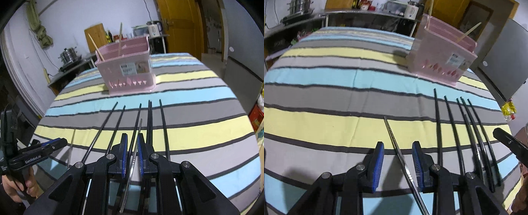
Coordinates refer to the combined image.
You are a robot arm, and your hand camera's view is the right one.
1. How far away from the viewer does the striped tablecloth at 332,97 sit in centimetres?
Roughly 16.1 centimeters
2. Give the depth of the pink utensil basket at 441,59 relative to the camera. In centimetres, please.
Roughly 23.5 centimeters
3. Looking at this photo, what's the depth of the silver metal chopstick at 399,155 in centimetres?
Roughly 13.8 centimeters
